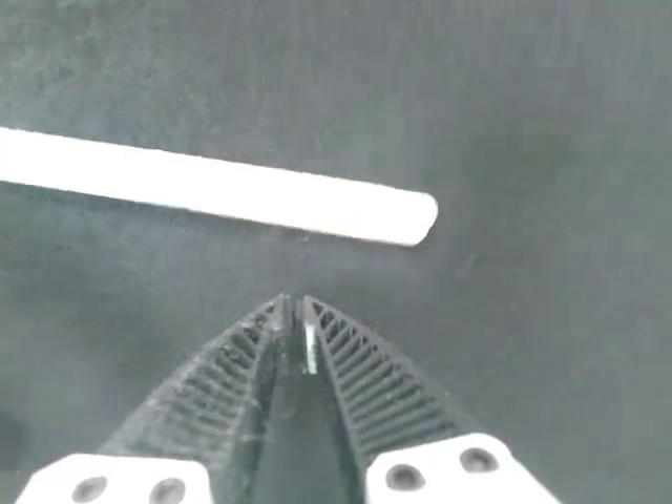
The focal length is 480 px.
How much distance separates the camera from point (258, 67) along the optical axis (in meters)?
0.14

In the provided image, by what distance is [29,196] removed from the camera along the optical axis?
0.13 metres

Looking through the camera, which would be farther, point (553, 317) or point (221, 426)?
point (553, 317)

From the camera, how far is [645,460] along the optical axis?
0.17 meters

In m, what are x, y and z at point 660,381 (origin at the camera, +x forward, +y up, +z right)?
(0.162, -0.046, 0.113)

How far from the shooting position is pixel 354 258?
5.71 inches

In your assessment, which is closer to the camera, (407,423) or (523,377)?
(407,423)

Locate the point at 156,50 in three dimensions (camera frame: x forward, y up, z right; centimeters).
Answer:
(13.5, 5.5, -4.9)

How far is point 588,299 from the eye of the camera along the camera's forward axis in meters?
0.16

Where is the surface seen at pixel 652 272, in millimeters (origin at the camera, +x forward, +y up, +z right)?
(161, -9, 108)

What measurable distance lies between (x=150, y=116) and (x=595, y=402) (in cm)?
16.8

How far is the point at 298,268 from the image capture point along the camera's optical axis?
142mm

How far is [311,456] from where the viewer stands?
0.15 m

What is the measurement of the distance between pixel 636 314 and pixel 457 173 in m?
0.08

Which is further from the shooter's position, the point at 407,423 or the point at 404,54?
the point at 404,54

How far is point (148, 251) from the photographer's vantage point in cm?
13.3

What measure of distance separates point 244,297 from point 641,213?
134 millimetres

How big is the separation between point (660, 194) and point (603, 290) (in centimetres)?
3.9

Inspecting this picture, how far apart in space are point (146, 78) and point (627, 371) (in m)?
0.18

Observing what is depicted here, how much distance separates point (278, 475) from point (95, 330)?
0.07 meters

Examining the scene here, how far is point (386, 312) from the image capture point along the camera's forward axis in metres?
0.15
